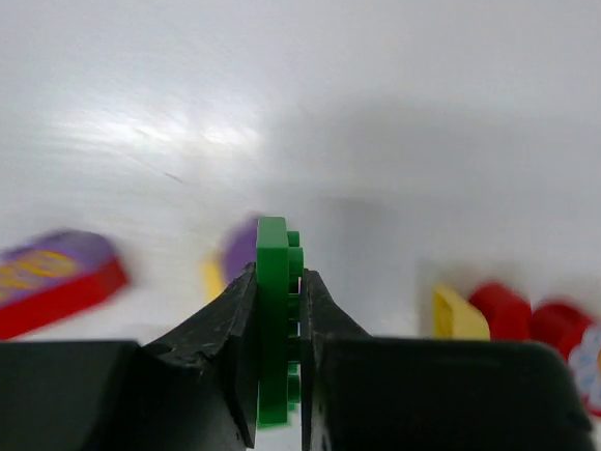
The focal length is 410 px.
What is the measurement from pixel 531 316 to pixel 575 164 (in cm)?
8.8

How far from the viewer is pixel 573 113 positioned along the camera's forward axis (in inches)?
8.53

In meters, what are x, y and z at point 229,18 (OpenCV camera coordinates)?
(-0.035, -0.103, 0.203)

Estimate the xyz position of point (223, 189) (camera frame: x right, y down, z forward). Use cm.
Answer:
(-4.2, -1.9, 21.9)

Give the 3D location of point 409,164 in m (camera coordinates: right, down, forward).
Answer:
(0.059, -0.033, 0.219)

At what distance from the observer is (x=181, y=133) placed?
21.3 centimetres

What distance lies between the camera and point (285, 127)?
21.4 cm

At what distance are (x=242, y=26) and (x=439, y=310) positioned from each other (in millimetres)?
182

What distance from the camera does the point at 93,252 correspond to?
0.21 metres

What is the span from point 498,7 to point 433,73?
0.147ft

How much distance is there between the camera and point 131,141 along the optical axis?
0.21m

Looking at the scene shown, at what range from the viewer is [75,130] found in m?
0.21

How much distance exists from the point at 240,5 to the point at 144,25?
4.9cm

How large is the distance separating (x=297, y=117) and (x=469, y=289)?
13.8 cm

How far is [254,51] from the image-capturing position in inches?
8.13

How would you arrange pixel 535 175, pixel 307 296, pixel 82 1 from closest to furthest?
pixel 307 296, pixel 82 1, pixel 535 175

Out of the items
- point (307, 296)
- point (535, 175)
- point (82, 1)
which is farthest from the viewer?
point (535, 175)

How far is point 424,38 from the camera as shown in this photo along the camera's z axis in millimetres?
208

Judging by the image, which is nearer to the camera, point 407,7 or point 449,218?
point 407,7

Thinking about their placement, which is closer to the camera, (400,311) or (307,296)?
(307,296)

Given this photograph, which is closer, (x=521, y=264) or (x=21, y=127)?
(x=21, y=127)

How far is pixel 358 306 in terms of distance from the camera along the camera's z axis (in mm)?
234

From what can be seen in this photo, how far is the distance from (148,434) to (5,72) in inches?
9.13
